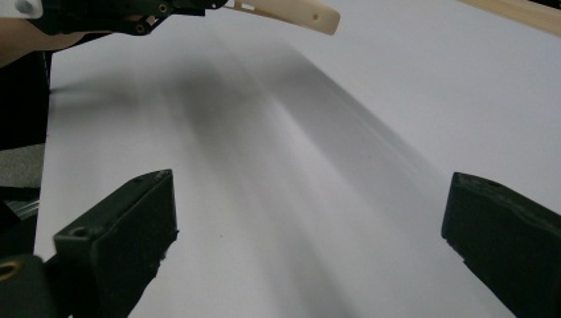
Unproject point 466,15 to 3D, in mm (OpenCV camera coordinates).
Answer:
(214, -165, 328)

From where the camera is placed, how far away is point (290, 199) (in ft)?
0.704

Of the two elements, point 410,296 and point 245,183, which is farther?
point 245,183

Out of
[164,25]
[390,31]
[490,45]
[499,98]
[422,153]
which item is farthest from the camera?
[164,25]

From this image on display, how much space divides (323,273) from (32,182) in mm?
1216

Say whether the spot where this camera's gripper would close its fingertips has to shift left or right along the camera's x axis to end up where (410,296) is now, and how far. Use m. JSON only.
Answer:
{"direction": "right", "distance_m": 0.065}

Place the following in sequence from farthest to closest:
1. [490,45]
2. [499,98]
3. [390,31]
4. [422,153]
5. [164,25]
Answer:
[164,25]
[390,31]
[490,45]
[499,98]
[422,153]

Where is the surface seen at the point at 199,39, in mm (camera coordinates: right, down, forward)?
(-114, -169, 406)

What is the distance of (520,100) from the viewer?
23.7 cm

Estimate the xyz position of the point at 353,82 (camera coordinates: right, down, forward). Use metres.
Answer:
(0.074, -0.076, 0.286)

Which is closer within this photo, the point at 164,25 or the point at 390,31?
the point at 390,31

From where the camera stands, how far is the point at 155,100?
0.328m

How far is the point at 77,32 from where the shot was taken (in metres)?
0.202

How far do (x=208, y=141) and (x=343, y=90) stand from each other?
0.456 ft

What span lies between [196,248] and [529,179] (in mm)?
233

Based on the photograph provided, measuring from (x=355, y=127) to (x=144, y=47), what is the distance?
13.48 inches

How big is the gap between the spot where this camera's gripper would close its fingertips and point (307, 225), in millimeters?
96

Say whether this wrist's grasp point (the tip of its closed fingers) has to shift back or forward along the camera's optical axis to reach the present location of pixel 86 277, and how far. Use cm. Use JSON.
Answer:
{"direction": "back", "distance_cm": 5.6}

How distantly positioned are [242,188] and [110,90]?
24.9cm

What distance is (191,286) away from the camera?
186 millimetres

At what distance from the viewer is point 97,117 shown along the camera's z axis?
1.073 ft

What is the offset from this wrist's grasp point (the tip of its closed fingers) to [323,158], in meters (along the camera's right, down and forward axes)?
(0.026, -0.007, 0.121)

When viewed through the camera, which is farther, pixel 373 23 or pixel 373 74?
pixel 373 23

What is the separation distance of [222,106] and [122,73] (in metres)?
0.183

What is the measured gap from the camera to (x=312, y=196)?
0.213 m

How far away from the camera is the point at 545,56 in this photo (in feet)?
0.867

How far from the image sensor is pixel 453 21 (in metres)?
0.324
